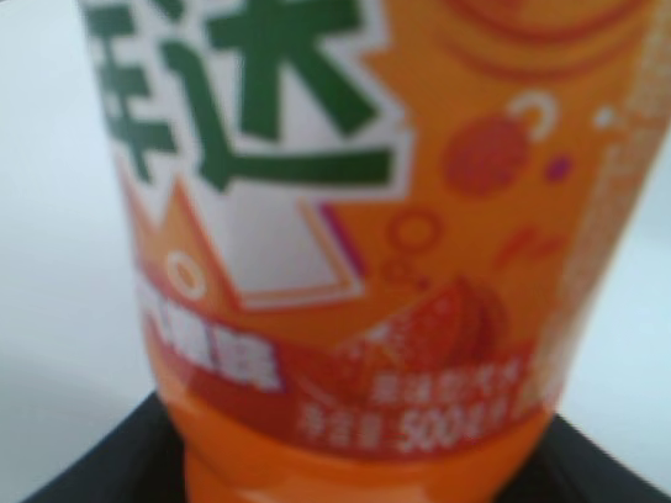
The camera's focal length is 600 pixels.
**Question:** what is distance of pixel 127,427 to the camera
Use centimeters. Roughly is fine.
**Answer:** Roughly 10 cm

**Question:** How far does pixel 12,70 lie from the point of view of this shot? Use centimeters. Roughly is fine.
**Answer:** Roughly 35 cm

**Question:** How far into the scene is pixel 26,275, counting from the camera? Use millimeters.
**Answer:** Roughly 220 mm

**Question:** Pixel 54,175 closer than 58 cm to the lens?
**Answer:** Yes

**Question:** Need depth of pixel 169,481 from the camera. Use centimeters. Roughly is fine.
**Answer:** Roughly 10 cm

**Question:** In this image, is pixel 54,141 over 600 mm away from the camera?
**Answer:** No

